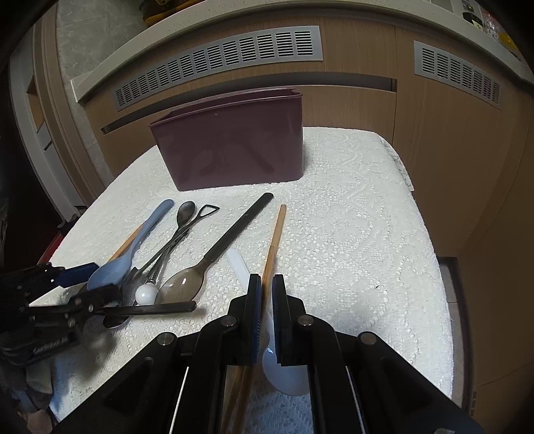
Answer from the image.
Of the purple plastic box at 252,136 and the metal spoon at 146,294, the purple plastic box is taller.
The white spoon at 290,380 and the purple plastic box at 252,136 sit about 8.8 in from each other.
